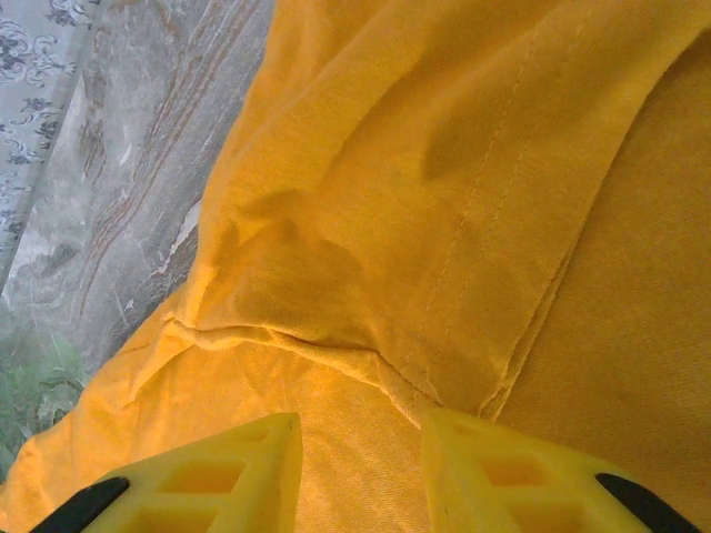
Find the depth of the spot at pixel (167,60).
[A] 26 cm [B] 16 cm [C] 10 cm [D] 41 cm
[B] 16 cm
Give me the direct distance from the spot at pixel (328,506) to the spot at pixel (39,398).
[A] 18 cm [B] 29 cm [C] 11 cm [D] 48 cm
[B] 29 cm
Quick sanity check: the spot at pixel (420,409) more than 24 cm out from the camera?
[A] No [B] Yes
[A] No
